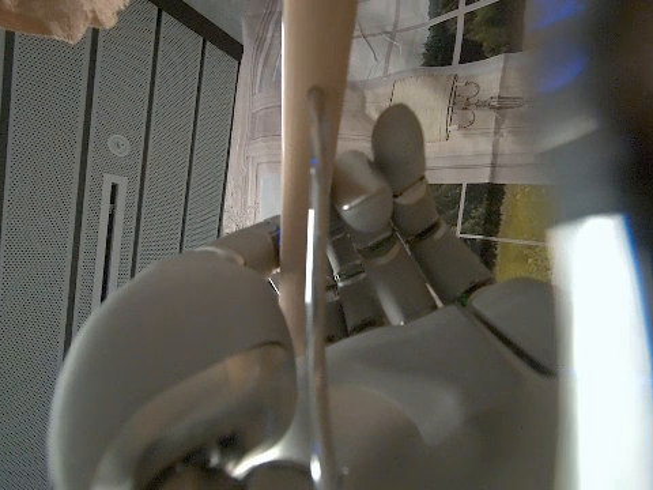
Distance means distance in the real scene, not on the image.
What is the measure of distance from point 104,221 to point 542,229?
4.530 ft

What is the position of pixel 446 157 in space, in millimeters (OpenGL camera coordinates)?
(194, 129, -487)

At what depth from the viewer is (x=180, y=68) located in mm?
1326

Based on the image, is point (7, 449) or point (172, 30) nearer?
point (7, 449)

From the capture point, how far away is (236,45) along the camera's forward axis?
4.936ft

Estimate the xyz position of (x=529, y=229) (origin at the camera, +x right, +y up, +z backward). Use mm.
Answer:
(284, 20, -420)

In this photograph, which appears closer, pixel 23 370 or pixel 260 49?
pixel 260 49

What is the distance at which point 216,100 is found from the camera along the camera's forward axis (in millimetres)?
1480

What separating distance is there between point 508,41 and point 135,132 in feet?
4.22

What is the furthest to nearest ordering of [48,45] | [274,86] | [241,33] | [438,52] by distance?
[241,33], [48,45], [274,86], [438,52]

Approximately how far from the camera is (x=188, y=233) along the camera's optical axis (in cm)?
146.3

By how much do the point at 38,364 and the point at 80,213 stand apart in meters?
0.51

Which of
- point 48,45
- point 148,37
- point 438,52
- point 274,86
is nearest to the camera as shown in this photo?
point 438,52

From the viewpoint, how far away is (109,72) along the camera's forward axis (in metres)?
1.13

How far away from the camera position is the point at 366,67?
1.955 ft

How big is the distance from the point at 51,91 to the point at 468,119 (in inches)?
49.85

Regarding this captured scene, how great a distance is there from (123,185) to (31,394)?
29.38 inches

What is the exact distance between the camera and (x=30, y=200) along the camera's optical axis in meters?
1.00

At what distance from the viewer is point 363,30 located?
62.0 cm

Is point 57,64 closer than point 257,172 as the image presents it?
No

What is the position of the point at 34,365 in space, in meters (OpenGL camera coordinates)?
(-1.016, -0.387, -1.062)

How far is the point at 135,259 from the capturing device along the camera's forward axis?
50.68 inches

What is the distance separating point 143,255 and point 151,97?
59.8 cm
